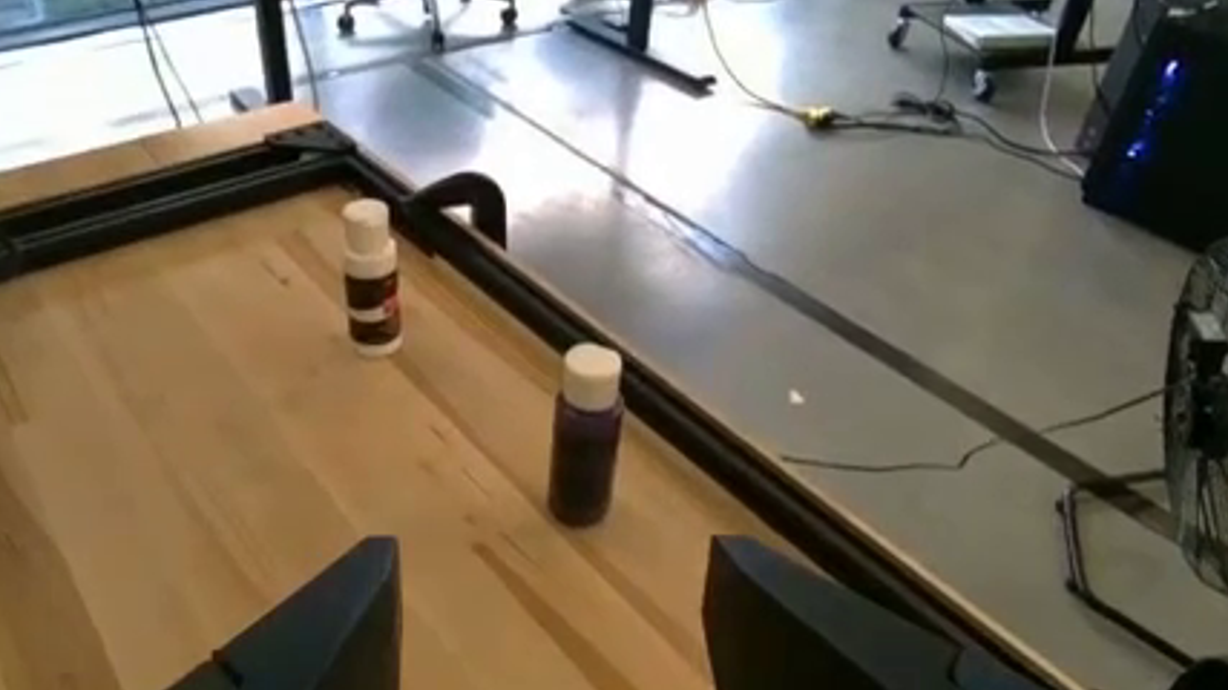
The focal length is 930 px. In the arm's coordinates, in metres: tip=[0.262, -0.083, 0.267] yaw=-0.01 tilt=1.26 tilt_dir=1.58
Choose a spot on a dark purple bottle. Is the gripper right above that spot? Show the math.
Dark purple bottle: pixel (588, 432)
Spot straight below the gripper: below the picture
Gap right in the picture ≈ 0.032 m
Gap up in the picture ≈ 0.275 m
Picture right, in the arm's axes = (cos(yaw), sin(yaw)) = (cos(-0.01), sin(-0.01)) = (1.000, -0.010)
Picture up, in the arm's axes = (-sin(yaw), cos(yaw)) = (0.010, 1.000)
Move = gap right * picture right + gap up * picture up = 0.032 * (1.000, -0.010) + 0.275 * (0.010, 1.000) = (0.035, 0.275) m
Goal = tip + move = (0.262, -0.083) + (0.035, 0.275) = (0.297, 0.192) m
Distance to move = sqrt(0.035^2 + 0.275^2) = 0.277 m
Lined up (within 0.02 m)? 0.277 >= 0.02, so no
